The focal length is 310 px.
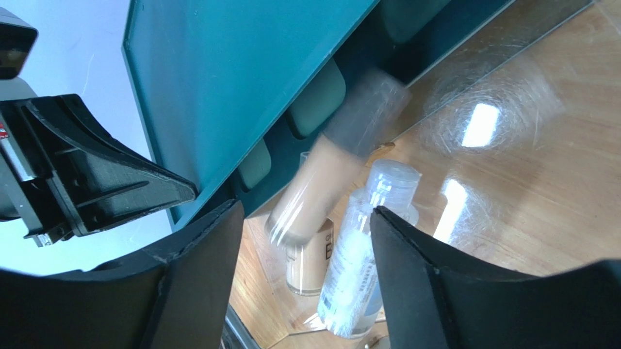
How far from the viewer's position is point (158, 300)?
6.9cm

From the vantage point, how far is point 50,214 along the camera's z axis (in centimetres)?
21.6

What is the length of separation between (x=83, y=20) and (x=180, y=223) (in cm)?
39.8

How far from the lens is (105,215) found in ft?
0.78

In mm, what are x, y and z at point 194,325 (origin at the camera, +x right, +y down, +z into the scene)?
(-32, 44, 90)

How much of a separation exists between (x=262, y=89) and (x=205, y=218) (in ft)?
0.26

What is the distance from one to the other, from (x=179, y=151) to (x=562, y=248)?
0.979ft

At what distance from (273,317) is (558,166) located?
0.43m

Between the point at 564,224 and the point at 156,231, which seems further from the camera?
the point at 156,231

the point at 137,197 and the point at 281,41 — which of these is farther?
the point at 137,197

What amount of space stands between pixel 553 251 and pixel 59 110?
1.173 ft

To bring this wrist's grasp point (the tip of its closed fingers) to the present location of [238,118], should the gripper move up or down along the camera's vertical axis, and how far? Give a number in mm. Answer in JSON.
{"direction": "up", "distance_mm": 51}

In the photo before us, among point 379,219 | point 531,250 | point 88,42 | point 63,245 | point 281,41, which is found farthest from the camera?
point 63,245

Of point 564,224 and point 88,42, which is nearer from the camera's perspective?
point 564,224

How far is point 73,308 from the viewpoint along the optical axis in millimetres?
48

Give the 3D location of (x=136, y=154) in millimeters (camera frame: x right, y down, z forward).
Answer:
(-134, -15, 246)

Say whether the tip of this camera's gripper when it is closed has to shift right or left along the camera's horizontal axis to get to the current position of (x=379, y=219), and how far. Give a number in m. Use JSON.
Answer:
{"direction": "right", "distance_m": 0.030}

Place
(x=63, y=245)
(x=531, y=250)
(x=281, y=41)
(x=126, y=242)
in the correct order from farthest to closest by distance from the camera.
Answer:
(x=126, y=242), (x=63, y=245), (x=531, y=250), (x=281, y=41)

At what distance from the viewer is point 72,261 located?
1.969ft

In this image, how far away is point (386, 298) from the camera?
11.6cm

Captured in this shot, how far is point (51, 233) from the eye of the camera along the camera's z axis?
0.699ft

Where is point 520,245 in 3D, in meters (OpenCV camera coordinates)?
(0.156, 0.052, 0.225)

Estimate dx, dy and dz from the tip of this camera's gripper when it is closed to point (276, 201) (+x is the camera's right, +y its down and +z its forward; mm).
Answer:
(-31, 12, 181)

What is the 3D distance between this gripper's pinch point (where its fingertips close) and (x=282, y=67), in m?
0.07

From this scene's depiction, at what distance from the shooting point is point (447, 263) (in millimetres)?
76

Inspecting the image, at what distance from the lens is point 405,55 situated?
0.18 meters

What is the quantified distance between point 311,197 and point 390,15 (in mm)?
121
